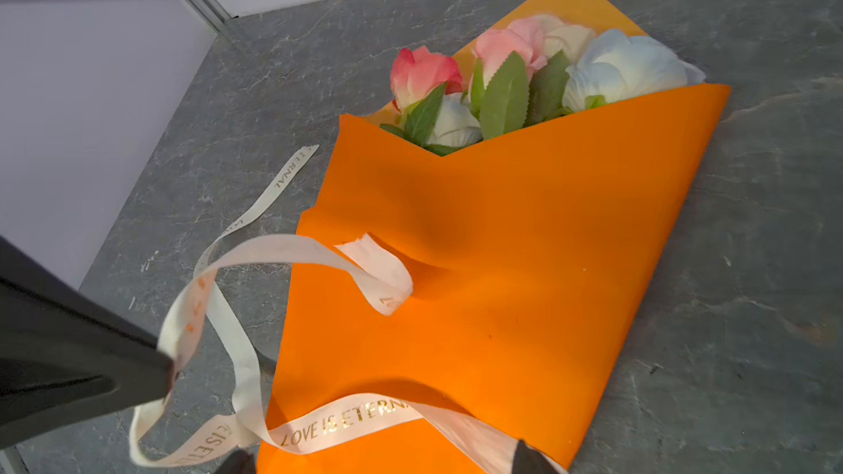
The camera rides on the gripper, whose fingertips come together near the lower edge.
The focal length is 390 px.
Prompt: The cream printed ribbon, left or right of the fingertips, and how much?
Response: left 1.6cm

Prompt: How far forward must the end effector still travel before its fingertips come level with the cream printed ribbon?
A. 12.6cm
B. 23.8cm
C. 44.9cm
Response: A

